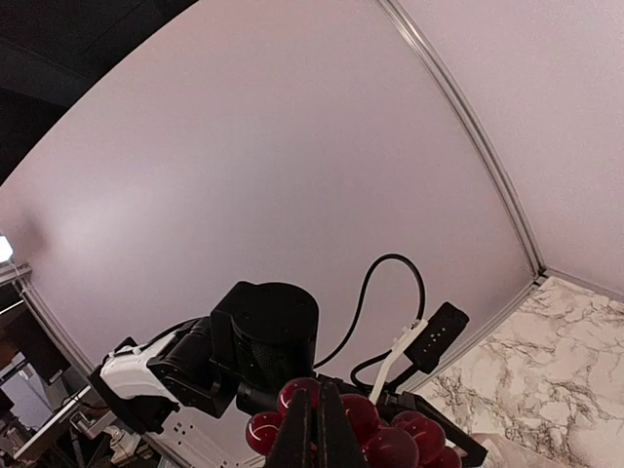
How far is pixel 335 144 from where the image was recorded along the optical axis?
63.2cm

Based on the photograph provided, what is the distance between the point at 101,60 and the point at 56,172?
284.1cm

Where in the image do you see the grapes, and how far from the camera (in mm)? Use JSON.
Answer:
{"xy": [390, 442], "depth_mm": 75}

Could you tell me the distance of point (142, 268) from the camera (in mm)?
629

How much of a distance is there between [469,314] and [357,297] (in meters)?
0.283

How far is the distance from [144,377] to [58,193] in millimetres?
511

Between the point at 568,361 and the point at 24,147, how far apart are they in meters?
3.897

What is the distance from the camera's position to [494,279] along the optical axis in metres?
0.698

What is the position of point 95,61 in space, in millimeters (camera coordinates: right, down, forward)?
(-1974, -1603, 2477)

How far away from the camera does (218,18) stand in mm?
575

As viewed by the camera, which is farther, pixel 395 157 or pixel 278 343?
pixel 395 157

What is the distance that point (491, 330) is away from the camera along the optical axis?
64.2 centimetres

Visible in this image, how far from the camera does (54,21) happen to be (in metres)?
1.823

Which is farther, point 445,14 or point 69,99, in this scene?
point 69,99

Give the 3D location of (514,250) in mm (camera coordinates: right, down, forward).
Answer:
(502, 44, 696)

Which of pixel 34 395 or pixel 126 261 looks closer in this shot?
pixel 126 261

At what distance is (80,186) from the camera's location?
594 millimetres

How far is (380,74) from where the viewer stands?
2.045 feet
